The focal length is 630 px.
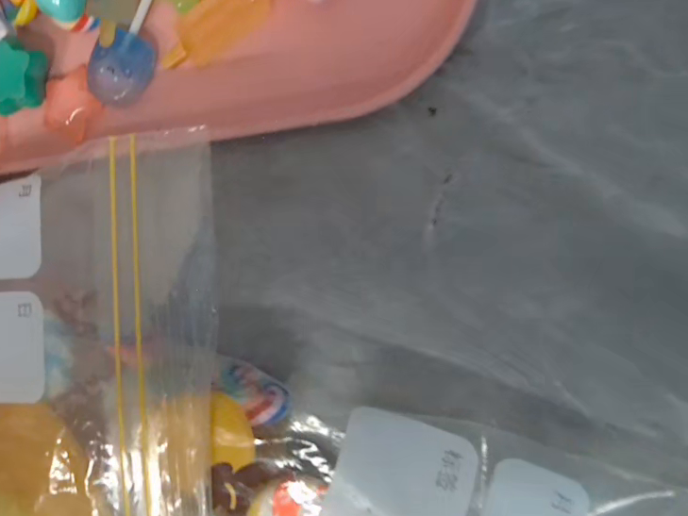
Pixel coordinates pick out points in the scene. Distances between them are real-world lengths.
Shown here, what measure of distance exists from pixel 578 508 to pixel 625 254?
5.6cm

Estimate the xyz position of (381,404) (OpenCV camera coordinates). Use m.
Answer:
(0.008, 0.037, 0.187)

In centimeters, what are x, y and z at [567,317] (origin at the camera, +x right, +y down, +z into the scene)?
(5.0, 1.3, 18.0)

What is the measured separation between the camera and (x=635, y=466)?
0.591 ft

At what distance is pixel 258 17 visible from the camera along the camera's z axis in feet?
0.600

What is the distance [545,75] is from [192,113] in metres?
0.091

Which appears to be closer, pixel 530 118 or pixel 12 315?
pixel 12 315

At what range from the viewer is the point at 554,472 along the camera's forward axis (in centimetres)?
16.9

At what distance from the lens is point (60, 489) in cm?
16.1

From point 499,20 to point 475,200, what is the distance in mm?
42

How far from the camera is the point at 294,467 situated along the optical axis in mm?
163

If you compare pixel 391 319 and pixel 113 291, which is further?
pixel 391 319

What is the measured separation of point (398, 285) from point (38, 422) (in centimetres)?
10.5

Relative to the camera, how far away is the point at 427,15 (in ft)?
0.580

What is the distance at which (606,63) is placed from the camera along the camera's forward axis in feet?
0.582

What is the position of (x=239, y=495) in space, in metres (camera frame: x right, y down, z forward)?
(-0.027, 0.056, 0.164)

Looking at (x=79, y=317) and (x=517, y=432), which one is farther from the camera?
(x=517, y=432)

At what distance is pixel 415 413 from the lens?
18.6cm

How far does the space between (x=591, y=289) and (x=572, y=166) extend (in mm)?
28

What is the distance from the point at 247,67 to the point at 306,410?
94mm

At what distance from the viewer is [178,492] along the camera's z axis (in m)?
0.161
